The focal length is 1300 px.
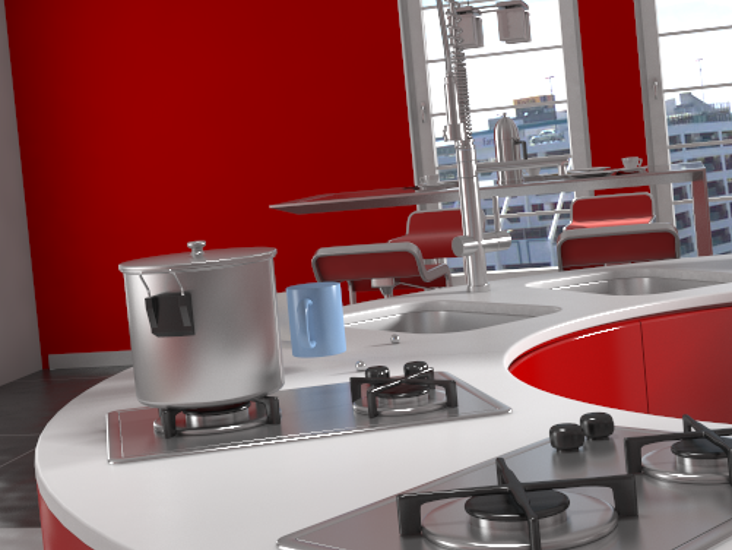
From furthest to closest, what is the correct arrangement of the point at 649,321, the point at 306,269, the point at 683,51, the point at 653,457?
1. the point at 306,269
2. the point at 683,51
3. the point at 649,321
4. the point at 653,457

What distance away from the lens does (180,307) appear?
1436mm

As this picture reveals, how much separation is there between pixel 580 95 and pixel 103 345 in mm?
3278

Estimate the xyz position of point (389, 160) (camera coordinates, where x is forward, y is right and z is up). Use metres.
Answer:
(7.50, 0.13, 0.67)

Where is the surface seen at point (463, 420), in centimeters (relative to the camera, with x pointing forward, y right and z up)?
(146, 11, -16)

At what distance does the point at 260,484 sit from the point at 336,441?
0.58ft

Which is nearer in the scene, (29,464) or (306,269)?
(29,464)

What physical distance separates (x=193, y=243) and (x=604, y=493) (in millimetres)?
619

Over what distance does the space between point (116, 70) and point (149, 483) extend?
22.4ft

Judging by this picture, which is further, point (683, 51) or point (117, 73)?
point (117, 73)

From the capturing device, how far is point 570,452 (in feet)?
4.12

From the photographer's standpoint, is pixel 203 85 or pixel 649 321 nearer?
pixel 649 321

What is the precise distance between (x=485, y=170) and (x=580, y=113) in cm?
485

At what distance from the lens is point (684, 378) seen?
232 centimetres

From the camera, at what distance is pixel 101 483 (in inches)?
51.7

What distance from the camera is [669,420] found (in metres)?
1.38

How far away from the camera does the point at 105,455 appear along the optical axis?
144 centimetres

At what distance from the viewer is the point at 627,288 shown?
284cm

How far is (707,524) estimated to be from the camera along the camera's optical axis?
101 centimetres

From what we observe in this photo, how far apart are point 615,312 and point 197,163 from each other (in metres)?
5.77

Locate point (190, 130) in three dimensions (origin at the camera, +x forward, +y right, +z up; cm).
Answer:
(776, -106, 87)

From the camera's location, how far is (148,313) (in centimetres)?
145

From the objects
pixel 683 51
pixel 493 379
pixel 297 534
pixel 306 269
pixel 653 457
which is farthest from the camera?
pixel 306 269
